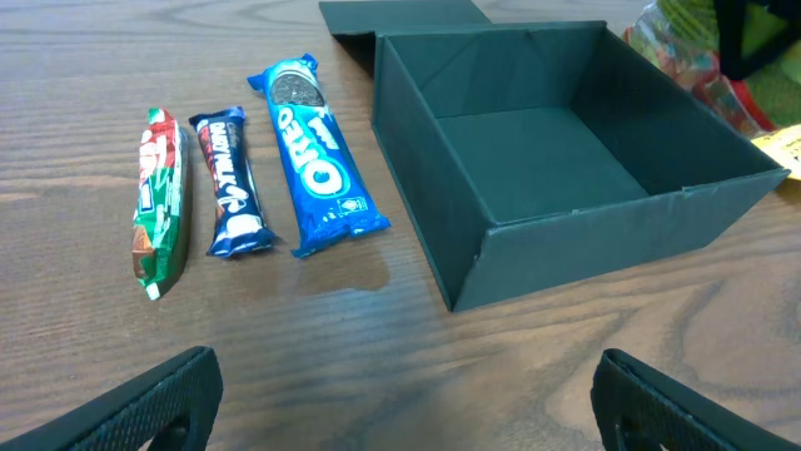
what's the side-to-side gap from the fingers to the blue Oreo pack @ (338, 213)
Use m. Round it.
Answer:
Left by 0.04m
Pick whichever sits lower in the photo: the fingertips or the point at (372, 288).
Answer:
The fingertips
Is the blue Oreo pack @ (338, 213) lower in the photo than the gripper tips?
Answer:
No
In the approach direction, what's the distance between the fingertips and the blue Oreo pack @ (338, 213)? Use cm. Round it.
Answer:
Approximately 15cm
